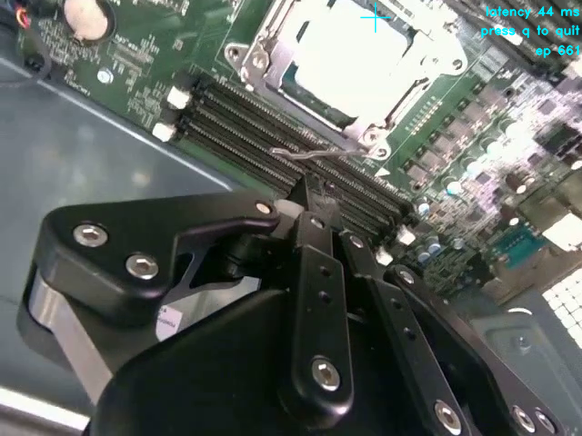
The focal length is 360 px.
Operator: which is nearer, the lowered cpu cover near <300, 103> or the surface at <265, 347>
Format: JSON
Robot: {"value": "surface at <265, 347>"}
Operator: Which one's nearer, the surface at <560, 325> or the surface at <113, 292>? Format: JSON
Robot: {"value": "surface at <113, 292>"}
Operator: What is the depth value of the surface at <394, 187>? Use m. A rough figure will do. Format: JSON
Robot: {"value_m": 0.21}
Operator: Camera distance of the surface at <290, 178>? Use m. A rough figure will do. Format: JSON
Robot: {"value_m": 0.21}
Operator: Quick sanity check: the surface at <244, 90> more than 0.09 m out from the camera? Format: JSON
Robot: {"value": true}
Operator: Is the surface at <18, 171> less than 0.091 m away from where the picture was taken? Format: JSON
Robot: {"value": false}
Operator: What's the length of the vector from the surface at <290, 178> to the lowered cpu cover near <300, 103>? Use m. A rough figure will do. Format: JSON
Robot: {"value_m": 0.05}
